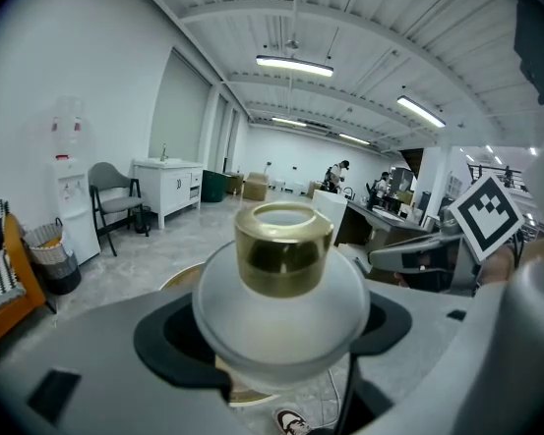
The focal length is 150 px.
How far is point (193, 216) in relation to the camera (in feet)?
7.323

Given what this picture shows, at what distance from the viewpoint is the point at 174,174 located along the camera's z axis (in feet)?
5.499

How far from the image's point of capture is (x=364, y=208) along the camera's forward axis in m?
1.291

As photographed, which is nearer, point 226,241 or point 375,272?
point 375,272

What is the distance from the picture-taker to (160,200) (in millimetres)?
1554

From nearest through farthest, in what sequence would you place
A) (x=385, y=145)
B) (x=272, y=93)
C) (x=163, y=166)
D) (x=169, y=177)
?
1. (x=163, y=166)
2. (x=169, y=177)
3. (x=272, y=93)
4. (x=385, y=145)

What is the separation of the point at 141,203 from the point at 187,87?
2.318 metres

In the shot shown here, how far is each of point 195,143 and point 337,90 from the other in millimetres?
3385

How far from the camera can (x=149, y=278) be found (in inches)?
38.12

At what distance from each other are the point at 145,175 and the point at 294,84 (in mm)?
3271

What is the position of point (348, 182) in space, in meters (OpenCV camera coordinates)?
(2.964, -1.354, 5.244)

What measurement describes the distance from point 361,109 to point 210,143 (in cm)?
400.3

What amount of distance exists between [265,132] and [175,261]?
17.118 ft

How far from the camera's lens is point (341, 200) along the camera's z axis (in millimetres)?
2920

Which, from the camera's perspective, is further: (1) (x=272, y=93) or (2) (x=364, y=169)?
(2) (x=364, y=169)

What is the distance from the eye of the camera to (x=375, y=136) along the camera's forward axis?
13.622 feet

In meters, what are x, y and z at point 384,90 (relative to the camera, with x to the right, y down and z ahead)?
(2.186, -2.470, 1.883)

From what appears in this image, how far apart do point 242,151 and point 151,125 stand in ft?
12.587

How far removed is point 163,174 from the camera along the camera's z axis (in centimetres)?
148.2

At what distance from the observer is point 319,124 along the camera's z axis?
4609 millimetres

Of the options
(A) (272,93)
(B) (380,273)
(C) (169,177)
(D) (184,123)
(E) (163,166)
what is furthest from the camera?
(A) (272,93)

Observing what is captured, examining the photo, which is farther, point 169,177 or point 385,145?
point 385,145

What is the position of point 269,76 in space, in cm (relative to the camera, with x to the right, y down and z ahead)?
(-9.7, -311.2, 248.6)
